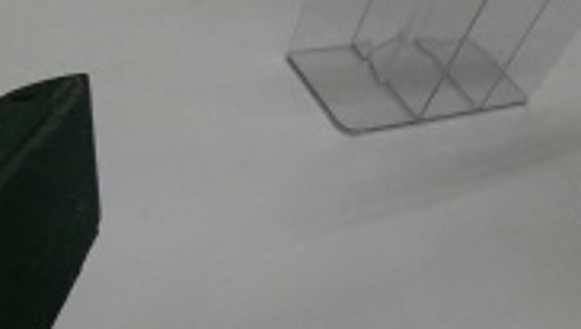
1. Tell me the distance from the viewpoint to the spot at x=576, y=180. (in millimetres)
about 331 mm
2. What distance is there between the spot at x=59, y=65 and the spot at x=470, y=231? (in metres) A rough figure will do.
about 0.18 m
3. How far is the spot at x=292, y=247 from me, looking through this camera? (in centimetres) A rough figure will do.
about 25 cm
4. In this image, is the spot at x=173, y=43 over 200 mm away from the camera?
yes
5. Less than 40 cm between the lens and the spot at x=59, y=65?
yes
